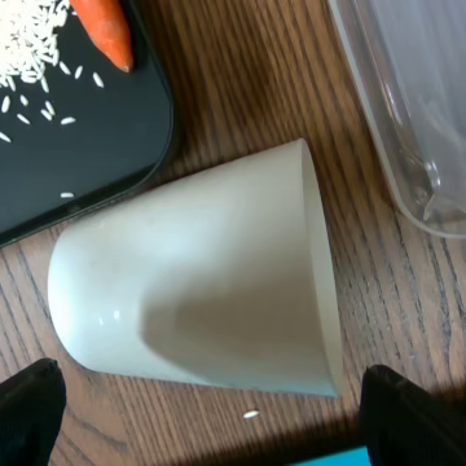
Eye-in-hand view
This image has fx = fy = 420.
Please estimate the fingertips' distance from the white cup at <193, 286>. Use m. Something like 0.023 metres.
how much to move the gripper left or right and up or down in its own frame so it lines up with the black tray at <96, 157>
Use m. Shift 0.048 metres left and 0.024 metres up.
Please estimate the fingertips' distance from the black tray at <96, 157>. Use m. Something like 0.114 metres.
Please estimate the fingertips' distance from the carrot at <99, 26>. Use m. Something like 0.130 metres.
